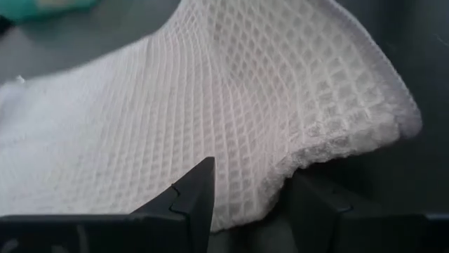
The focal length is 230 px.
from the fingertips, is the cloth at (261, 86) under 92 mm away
Yes.

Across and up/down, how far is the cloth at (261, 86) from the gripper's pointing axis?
Right 11 mm, up 32 mm.

